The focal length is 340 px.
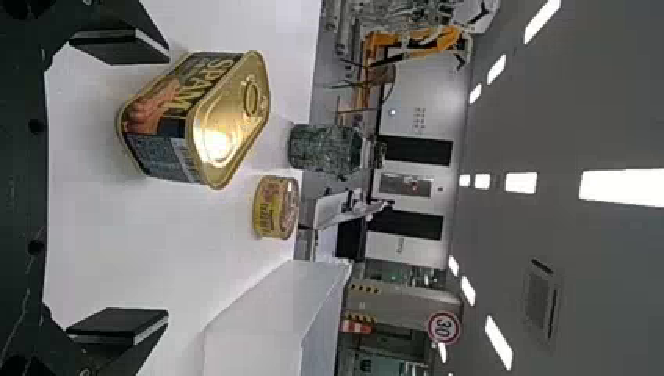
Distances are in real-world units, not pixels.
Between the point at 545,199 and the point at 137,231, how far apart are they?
4.65 m

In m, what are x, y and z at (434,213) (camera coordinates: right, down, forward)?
(2.607, 0.693, 8.655)

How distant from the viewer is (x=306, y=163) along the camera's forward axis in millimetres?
465

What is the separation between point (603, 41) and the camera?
10.620 feet

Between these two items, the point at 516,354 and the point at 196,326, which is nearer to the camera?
the point at 196,326

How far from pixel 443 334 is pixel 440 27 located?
17.065ft

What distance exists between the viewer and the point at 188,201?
25.7 centimetres

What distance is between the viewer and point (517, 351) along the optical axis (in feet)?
13.81

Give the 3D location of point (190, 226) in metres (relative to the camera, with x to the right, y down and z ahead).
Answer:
(-0.110, 0.031, 0.263)

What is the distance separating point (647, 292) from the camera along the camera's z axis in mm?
2358

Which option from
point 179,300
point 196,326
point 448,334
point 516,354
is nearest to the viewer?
point 179,300

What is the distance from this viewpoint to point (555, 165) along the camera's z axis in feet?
12.79

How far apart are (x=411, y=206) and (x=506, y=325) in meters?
4.40

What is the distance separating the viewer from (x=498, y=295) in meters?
5.06

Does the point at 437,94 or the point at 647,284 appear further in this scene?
the point at 437,94

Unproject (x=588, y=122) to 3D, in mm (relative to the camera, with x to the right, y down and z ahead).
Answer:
(2531, -633, 3324)

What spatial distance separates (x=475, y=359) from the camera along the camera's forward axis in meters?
5.76

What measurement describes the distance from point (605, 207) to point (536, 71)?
256.6cm

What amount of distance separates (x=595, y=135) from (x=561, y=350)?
2.11 metres

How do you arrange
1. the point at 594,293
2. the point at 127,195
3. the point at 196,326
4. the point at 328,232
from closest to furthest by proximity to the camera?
the point at 127,195
the point at 196,326
the point at 328,232
the point at 594,293

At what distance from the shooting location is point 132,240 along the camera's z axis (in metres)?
0.20

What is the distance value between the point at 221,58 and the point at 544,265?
4472 millimetres

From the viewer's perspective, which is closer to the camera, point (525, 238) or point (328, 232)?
point (328, 232)
